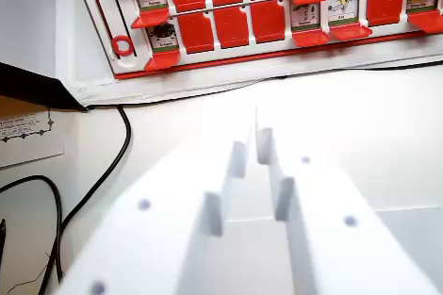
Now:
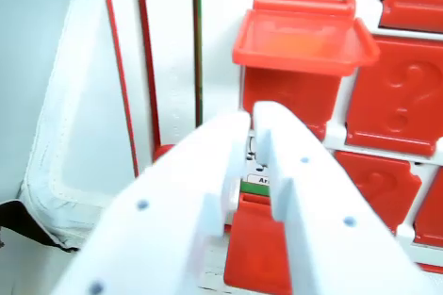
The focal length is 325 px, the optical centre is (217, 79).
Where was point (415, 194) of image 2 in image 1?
[210, 24]
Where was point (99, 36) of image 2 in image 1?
[74, 12]
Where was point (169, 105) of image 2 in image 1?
[111, 16]
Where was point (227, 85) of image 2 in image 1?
[128, 0]
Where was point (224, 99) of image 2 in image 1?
[129, 7]
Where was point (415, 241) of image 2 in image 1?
[222, 47]
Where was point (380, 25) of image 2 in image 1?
out of view
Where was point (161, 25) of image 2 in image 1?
out of view
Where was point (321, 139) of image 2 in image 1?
[169, 12]
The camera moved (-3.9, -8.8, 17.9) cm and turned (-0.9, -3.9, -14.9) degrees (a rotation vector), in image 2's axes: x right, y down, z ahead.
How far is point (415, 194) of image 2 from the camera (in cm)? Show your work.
Match in image 1: (210, 24)
Lens distortion: small
Corrected for the turn = (210, 24) rotated by (0.9, 3.9, 14.9) degrees = (247, 22)
Parallax in y = 22 - 194 = -172 px
Pixels from centre = 22 - 79 = -57 px
Depth = (focal length * move down - pixels from centre * move ahead) / parallax = (325 * (-8.8) - (-57) * 17.9) / (-172) = (-2860 - (-1020.3)) / (-172) = -1839.7 / (-172) = 10.7 cm
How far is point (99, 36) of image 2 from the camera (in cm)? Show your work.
Match in image 1: (74, 12)
Lens distortion: small
Corrected for the turn = (74, 12) rotated by (0.9, 3.9, 14.9) degrees = (121, -23)
Parallax in y = -23 - 36 = -59 px
Pixels from centre = -23 - 79 = -102 px
Depth = (focal length * move down - pixels from centre * move ahead) / parallax = (325 * (-8.8) - (-102) * 17.9) / (-59) = (-2860 - (-1825.8)) / (-59) = -1034.2 / (-59) = 17.5 cm
